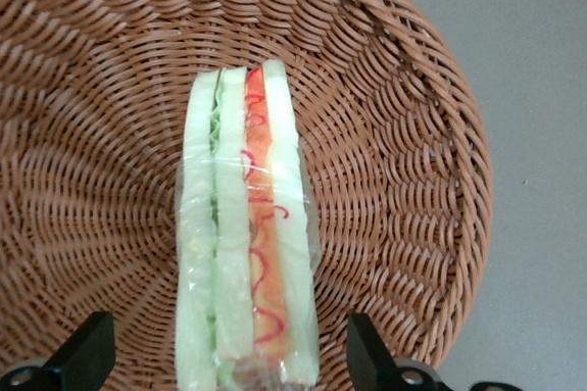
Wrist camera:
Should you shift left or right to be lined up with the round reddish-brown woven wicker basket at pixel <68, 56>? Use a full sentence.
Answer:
For alignment with the round reddish-brown woven wicker basket at pixel <68, 56>, the direction of travel is left.
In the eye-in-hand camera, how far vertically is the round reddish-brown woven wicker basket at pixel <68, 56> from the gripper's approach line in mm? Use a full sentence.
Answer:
Relative to where the jaws point in the wrist view, the round reddish-brown woven wicker basket at pixel <68, 56> is 116 millimeters up.
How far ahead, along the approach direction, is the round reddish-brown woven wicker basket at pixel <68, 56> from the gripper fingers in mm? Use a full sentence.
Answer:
For the fingertips to be even with the round reddish-brown woven wicker basket at pixel <68, 56>, the arm must advance 69 millimeters.
